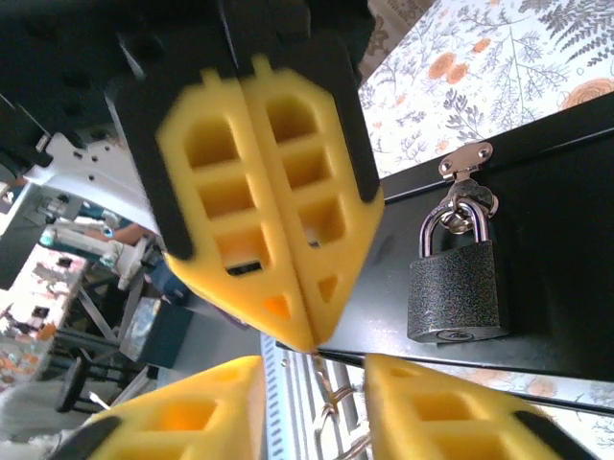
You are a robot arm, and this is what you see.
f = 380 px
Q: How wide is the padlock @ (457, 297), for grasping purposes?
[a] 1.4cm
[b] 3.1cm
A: b
